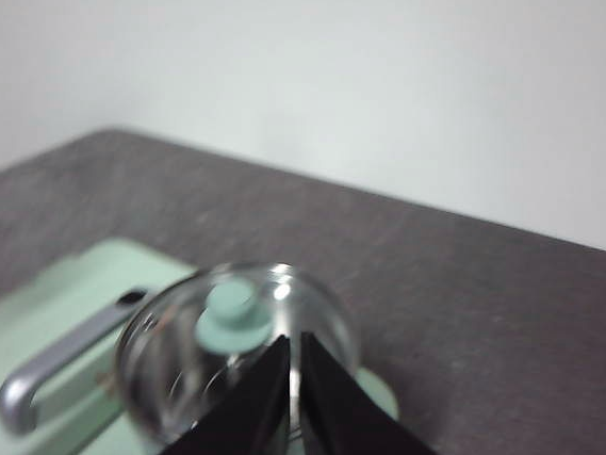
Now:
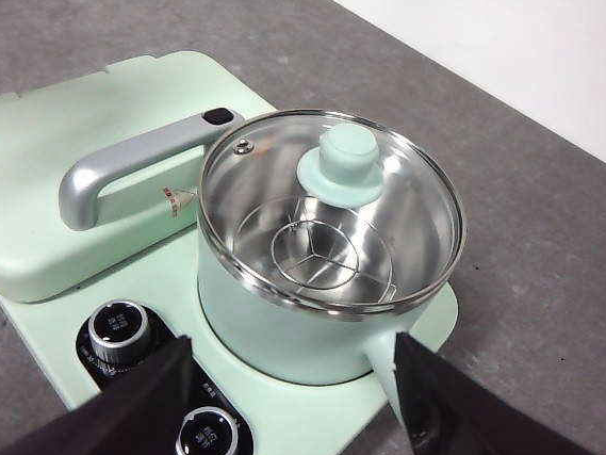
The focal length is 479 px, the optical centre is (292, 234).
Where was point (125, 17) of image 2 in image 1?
[52, 223]
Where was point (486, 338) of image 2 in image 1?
[440, 422]
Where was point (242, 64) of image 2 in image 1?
[166, 232]
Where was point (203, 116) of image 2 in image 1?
[117, 301]
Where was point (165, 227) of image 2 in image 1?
[104, 412]
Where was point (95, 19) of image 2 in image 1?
[25, 233]
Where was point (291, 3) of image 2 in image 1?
[200, 169]
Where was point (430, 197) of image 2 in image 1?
[327, 313]
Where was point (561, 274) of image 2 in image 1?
[492, 337]
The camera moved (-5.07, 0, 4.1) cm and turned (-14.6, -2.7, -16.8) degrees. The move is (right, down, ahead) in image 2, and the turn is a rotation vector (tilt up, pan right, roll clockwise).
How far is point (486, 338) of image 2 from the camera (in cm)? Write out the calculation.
Match in image 1: (440, 422)
Lens distortion: small
With the camera's turn undone = (440, 422) rotated by (14.6, 2.7, 16.8) degrees = (413, 329)
Parallax in x = 413 − 486 = -73 px
Pixels from centre = 413 − 292 = 121 px
Depth = (focal length × move right − pixels from centre × move ahead) / parallax = (479 × (-5.07) − 121 × 4.1) / (-73) = (-2428.53 − 496.1) / (-73) = -2924.63 / (-73) = 40.1 cm
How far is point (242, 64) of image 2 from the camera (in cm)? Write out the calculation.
Match in image 1: (166, 232)
Lens distortion: small
With the camera's turn undone = (166, 232) rotated by (14.6, 2.7, 16.8) degrees = (209, 75)
Parallax in x = 209 − 242 = -33 px
Pixels from centre = 209 − 292 = -83 px
Depth = (focal length × move right − pixels from centre × move ahead) / parallax = (479 × (-5.07) − (-83) × 4.1) / (-33) = (-2428.53 − (-340.3)) / (-33) = -2088.23 / (-33) = 63.3 cm
